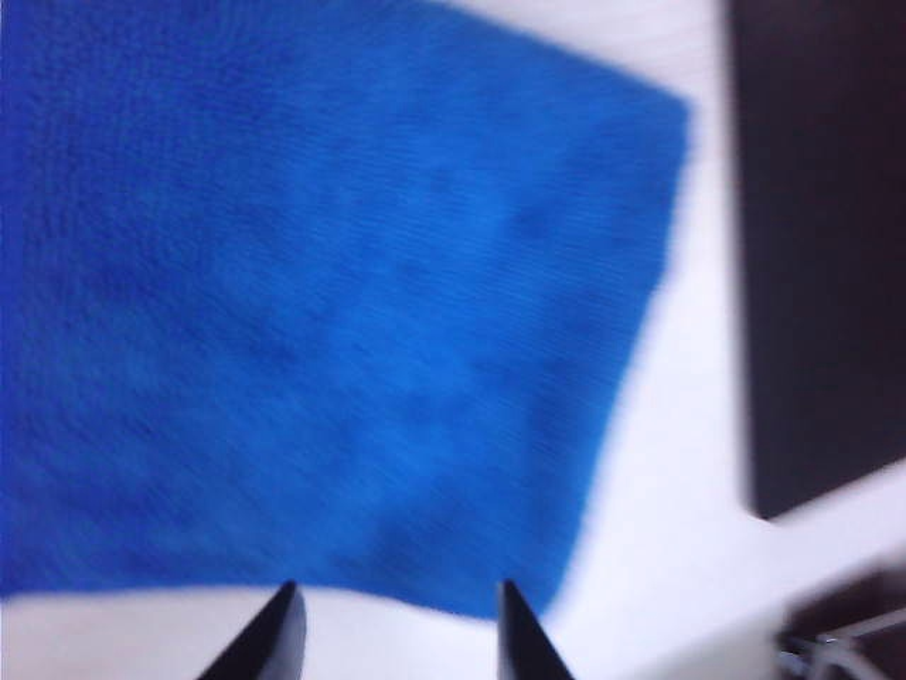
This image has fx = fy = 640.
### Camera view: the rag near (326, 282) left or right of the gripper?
left

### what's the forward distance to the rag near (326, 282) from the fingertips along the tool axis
0.081 metres

